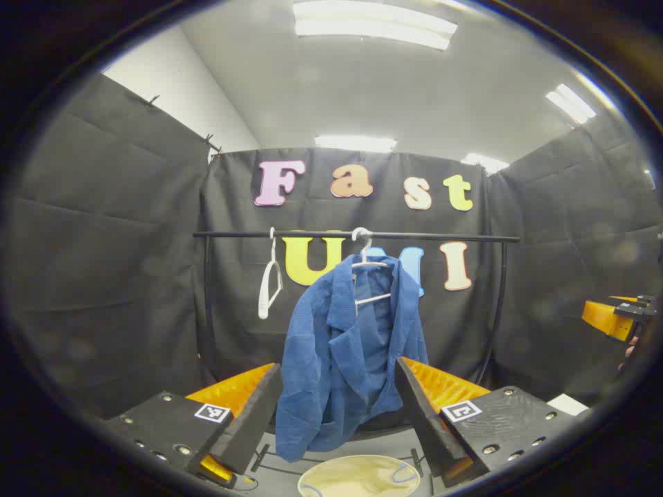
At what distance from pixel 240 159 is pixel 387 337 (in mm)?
1470

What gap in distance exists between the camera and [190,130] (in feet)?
3.70

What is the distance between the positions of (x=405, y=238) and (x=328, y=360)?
1.403ft

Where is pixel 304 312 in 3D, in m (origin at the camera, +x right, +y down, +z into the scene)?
(-0.058, 0.154, 0.447)

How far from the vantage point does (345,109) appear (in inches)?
85.04

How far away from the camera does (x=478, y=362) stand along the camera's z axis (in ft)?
3.36

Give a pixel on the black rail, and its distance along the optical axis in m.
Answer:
[421,237], 0.598 m

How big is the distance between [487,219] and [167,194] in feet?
6.22

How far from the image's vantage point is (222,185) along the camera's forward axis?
126.9cm

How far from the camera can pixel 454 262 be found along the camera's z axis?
121.0cm

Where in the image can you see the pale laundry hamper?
[359,478]

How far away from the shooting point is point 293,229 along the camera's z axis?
4.125ft

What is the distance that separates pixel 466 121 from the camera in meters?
1.88

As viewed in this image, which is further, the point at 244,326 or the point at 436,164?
the point at 436,164

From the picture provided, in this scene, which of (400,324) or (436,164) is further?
(436,164)

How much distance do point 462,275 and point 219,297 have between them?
1.46m

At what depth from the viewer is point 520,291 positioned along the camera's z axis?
864 millimetres

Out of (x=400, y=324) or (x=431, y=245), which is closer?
(x=400, y=324)

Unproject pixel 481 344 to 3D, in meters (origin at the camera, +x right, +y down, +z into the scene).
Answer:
(0.964, 0.699, 1.053)

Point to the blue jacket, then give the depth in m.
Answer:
(348, 353), 0.457 m

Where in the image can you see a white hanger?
(364, 262)
